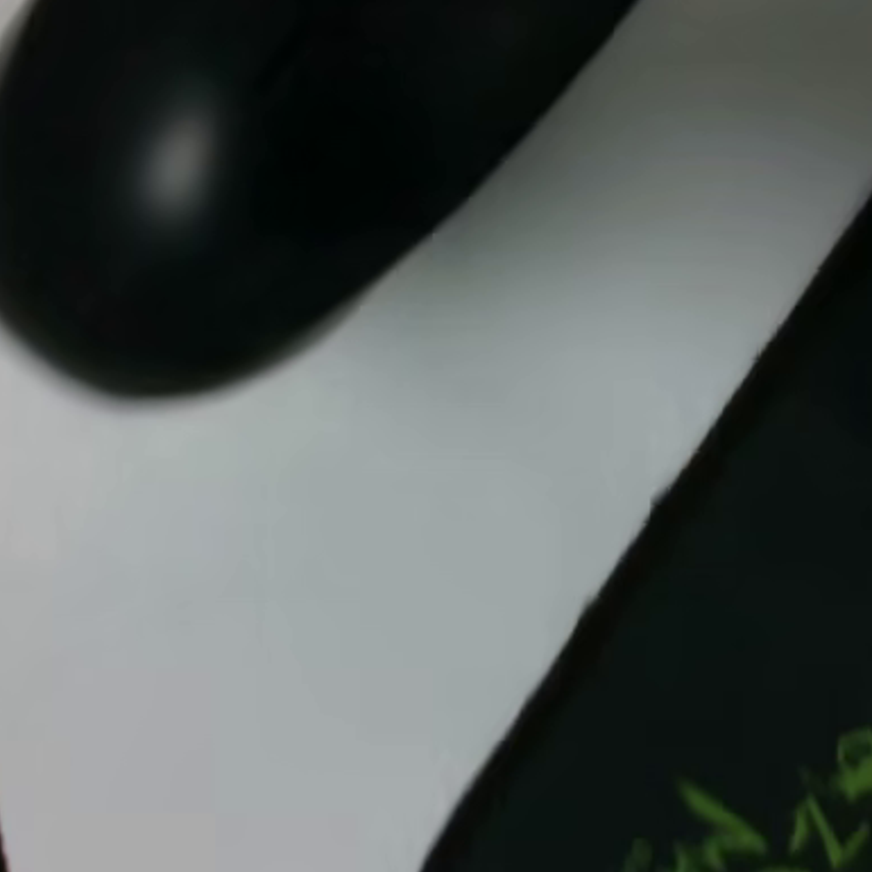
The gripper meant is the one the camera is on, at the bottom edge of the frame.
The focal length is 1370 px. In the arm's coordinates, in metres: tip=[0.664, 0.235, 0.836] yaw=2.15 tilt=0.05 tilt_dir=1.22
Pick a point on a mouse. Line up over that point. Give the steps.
Mouse: pixel (220, 130)
Where the gripper would land: (517, 418)
Gap right in the picture ≈ -0.033 m
Gap up in the picture ≈ 0.052 m
Picture right, in the arm's axes = (cos(yaw), sin(yaw)) = (cos(2.15), sin(2.15)) = (-0.547, 0.837)
Picture up, in the arm's axes = (-sin(yaw), cos(yaw)) = (-0.837, -0.547)
Move = gap right × picture right + gap up × picture up = -0.033 × (-0.547, 0.837) + 0.052 × (-0.837, -0.547) = (-0.025, -0.056) m
Goal = tip + move = (0.664, 0.235) + (-0.025, -0.056) = (0.639, 0.179) m
Length of the move = √((-0.025)² + (-0.056)²) = 0.061 m
Already lined up (within 0.02 m)? 0.061 ≥ 0.02, so no
